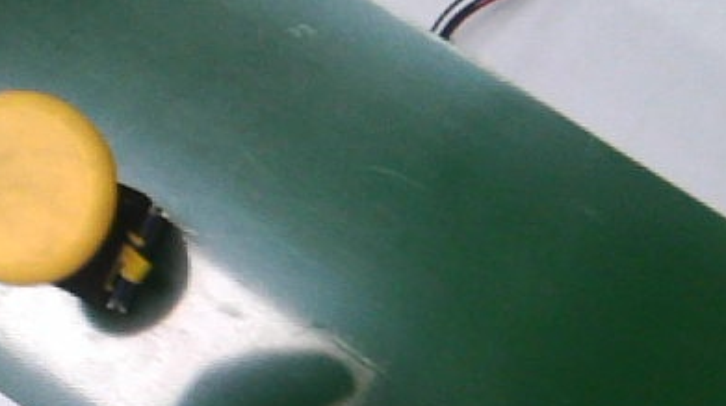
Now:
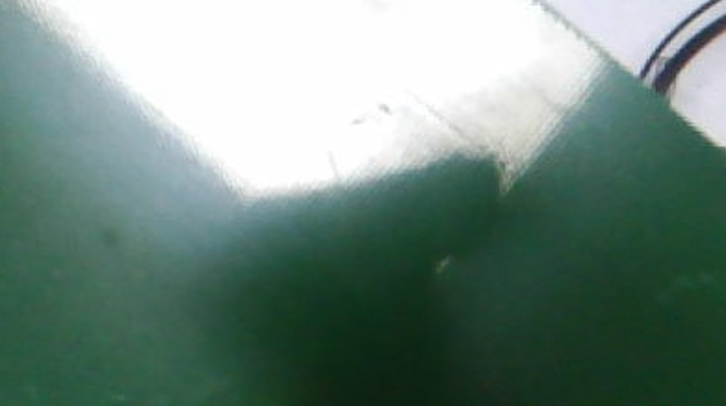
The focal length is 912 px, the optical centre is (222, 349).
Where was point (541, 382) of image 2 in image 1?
[371, 206]
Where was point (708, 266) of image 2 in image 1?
[462, 122]
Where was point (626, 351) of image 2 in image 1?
[421, 180]
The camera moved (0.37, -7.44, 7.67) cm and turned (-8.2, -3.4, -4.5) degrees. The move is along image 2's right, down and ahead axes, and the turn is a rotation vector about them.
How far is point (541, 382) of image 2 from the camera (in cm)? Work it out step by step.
Match in image 1: (371, 206)
Lens distortion: small
Without the rotation = (371, 206) rotated by (8.2, 3.4, 4.5) degrees = (450, 81)
Shift in y = 81 - 382 = -301 px
Pixels from centre = 81 - 349 = -268 px
Depth = (focal length * move down - pixels from centre * move ahead) / shift = (912 * (-7.44) - (-268) * 7.67) / (-301) = (-6785.28 - (-2055.56)) / (-301) = -4729.72 / (-301) = 15.7 cm
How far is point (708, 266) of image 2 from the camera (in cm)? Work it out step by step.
Match in image 1: (462, 122)
Lens distortion: small
Without the rotation = (462, 122) rotated by (8.2, 3.4, 4.5) degrees = (557, -5)
Shift in y = -5 - 266 = -271 px
Pixels from centre = -5 - 349 = -354 px
Depth = (focal length * move down - pixels from centre * move ahead) / shift = (912 * (-7.44) - (-354) * 7.67) / (-271) = (-6785.28 - (-2715.18)) / (-271) = -4070.1 / (-271) = 15.0 cm
